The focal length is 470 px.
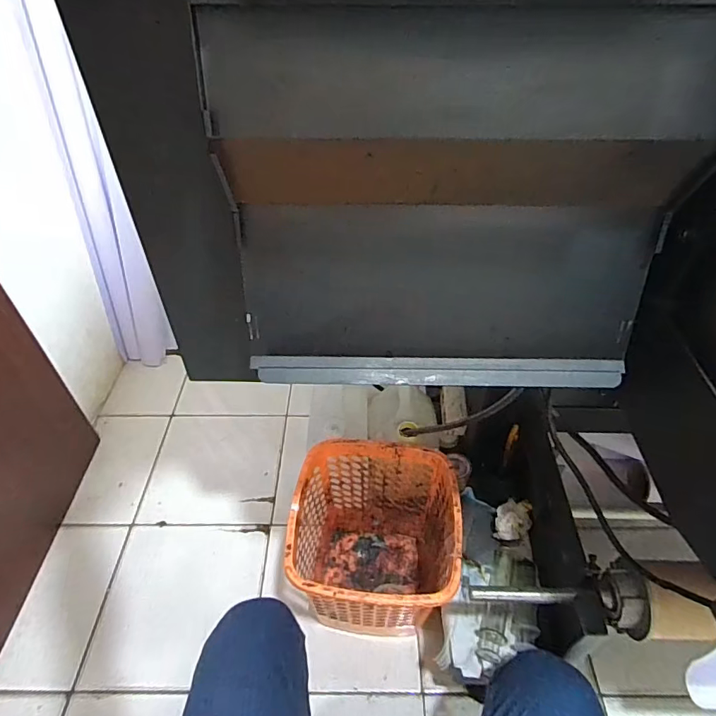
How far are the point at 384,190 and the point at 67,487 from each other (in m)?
1.084

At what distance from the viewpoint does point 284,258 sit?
470 millimetres

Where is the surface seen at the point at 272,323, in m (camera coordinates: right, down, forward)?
(-0.086, -0.035, 0.472)

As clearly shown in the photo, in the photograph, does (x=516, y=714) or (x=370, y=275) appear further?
(x=516, y=714)

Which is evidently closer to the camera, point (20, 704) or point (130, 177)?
point (130, 177)

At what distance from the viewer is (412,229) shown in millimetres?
482

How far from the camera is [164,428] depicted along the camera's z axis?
1.276 meters

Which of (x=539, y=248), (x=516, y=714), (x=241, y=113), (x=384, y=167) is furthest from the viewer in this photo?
(x=516, y=714)

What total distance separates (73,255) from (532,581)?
4.182 feet

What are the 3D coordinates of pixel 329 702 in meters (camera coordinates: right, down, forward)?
(-0.050, 0.601, 0.826)

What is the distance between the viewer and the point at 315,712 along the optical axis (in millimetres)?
819

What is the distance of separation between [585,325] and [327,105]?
30.3cm

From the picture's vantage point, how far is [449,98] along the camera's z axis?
34.8cm

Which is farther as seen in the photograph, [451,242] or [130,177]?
[451,242]

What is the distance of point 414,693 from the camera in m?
0.816

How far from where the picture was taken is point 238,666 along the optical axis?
0.599 m

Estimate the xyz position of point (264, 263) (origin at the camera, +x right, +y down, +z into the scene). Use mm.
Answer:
(-91, -93, 462)

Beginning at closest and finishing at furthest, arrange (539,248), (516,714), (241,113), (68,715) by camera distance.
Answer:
(241,113), (539,248), (516,714), (68,715)

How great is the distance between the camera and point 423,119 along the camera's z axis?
0.358m

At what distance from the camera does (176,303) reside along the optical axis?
50.7cm

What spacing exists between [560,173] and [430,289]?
16.6 cm

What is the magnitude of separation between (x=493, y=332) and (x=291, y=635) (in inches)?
19.99

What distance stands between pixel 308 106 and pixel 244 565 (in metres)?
0.918
